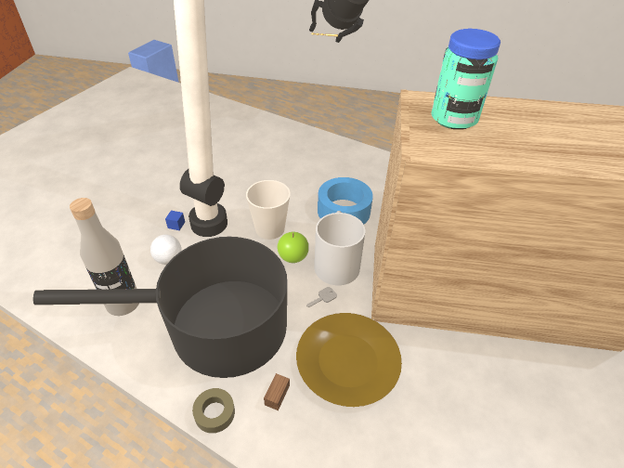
(1) Given the pot at pixel (210, 305) and the block at pixel (277, 392), return the one farther from the camera. Reply in plain English.
Solution: Out of the pot at pixel (210, 305) and the block at pixel (277, 392), the one further from the camera is the pot.
(2) What is the depth value of the spot at pixel (329, 344)? Reply in plain English.
Solution: Seen from the camera, the spot at pixel (329, 344) lies at a depth of 77.3 cm.
(3) What's the camera depth reading for the key at pixel (324, 295)? Reply in plain English.
Solution: Along the camera's viewing axis, the key at pixel (324, 295) is 84.4 cm out.
(4) Which of the spot at pixel (244, 292) or the spot at pixel (158, 374) is the shorter distance from the camera? Reply in plain English.
Solution: Between the spot at pixel (244, 292) and the spot at pixel (158, 374), the one closer to the camera is the spot at pixel (158, 374).
(5) What distance separates the spot at pixel (189, 117) from the camera? Reply in plain English.
Solution: The distance from the camera to the spot at pixel (189, 117) is 78.7 cm.
(6) Not the pixel distance, the real one: how far is the pot at pixel (210, 305) from the key at pixel (324, 295)? Reply in plain English.
Solution: The pot at pixel (210, 305) and the key at pixel (324, 295) are 20.3 cm apart.
(7) Report the depth value at the spot at pixel (160, 69). Reply in plain English.
Solution: The photo places the spot at pixel (160, 69) at a depth of 190.8 cm.
